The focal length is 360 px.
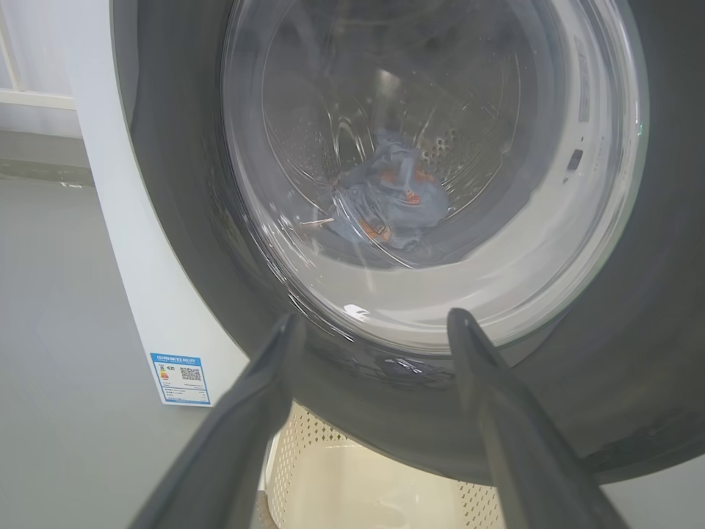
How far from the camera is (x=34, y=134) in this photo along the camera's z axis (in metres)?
1.140

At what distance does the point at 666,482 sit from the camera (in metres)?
0.524

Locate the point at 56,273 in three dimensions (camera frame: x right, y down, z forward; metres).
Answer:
(-0.644, 0.021, 0.817)

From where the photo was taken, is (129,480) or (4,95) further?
(4,95)

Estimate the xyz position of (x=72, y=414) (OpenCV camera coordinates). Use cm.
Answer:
(-42.5, 22.7, 55.4)

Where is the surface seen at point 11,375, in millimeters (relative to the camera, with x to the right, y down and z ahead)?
(-556, 180, 599)

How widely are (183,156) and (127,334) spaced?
510mm

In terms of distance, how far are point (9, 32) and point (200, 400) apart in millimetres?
1083

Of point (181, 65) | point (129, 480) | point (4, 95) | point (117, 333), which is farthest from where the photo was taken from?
point (4, 95)

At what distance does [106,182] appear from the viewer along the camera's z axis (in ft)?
1.229

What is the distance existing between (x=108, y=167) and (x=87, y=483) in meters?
0.414

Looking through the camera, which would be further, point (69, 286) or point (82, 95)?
point (69, 286)

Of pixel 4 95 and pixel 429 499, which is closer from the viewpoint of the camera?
pixel 429 499

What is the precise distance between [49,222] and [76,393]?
60.3 centimetres

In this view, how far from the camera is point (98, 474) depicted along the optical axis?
1.588ft

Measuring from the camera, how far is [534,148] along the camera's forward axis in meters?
0.370

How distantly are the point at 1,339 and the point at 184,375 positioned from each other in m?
0.404

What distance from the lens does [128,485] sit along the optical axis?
1.559 feet

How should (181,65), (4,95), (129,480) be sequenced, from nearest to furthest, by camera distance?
(181,65) < (129,480) < (4,95)

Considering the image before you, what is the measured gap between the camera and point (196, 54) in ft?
0.985

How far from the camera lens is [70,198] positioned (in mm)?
1063

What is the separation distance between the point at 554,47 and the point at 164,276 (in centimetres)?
47.6

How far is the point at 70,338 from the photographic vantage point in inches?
26.75
